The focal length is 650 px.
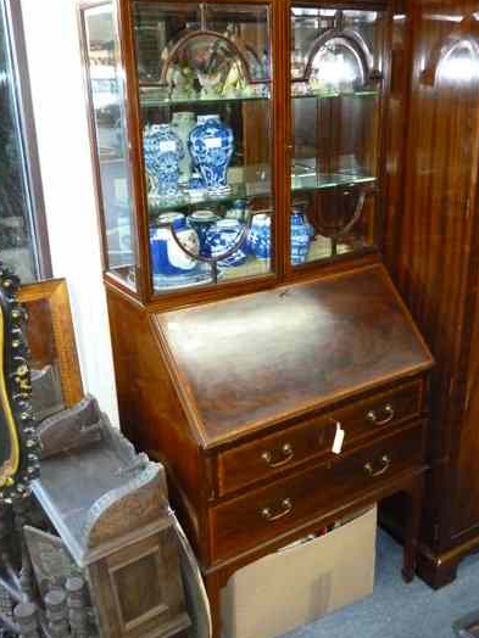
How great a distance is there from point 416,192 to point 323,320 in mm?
488

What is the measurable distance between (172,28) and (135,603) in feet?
4.56

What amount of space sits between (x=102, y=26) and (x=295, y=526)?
139 cm

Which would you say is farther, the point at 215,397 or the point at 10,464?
the point at 215,397

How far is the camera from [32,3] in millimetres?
1702

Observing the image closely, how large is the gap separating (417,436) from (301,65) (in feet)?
3.76

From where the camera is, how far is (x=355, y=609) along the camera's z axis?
2098 mm

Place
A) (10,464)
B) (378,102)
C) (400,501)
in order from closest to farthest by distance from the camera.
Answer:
1. (10,464)
2. (378,102)
3. (400,501)

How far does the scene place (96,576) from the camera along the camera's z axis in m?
1.52

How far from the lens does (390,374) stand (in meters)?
1.83

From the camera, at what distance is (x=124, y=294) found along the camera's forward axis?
179 cm

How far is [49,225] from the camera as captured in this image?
6.23ft

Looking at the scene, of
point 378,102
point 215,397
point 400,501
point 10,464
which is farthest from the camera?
point 400,501

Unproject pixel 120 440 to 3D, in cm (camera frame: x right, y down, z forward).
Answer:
(-33, 34, 183)

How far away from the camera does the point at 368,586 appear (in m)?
2.12

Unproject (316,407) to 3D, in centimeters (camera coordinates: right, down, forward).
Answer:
(20, 23, 169)

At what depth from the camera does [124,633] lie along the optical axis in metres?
1.60

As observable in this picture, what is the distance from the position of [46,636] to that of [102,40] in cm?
147

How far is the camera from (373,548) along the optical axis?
2.07m

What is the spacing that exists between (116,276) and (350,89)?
0.88 m

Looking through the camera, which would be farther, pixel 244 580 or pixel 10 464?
pixel 244 580

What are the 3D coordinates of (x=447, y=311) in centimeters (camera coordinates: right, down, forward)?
(62, -2, 192)
